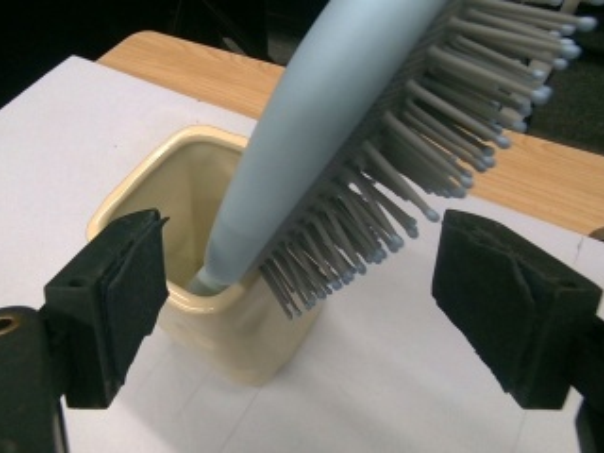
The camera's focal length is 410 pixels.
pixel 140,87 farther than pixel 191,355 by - 6.4 inches
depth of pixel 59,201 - 12.6 inches
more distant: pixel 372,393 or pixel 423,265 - Pixel 423,265
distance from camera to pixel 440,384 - 8.8 inches
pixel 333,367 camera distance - 9.1 inches
